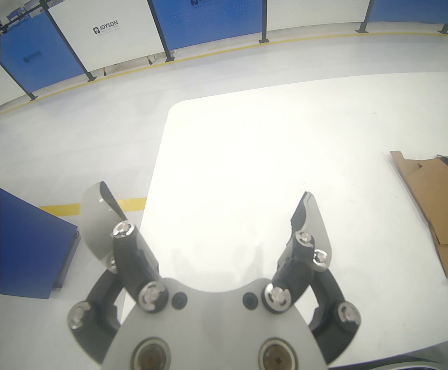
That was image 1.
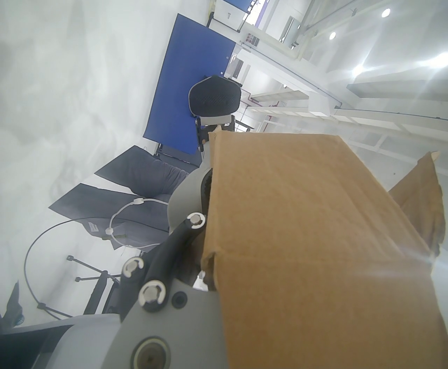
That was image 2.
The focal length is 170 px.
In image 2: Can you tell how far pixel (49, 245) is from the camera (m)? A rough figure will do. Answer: 1.3
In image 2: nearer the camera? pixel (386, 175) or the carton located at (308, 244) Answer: carton located at (308, 244)
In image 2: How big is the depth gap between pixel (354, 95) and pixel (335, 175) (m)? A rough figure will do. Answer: 5.0
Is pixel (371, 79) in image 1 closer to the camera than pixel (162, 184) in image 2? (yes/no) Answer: yes
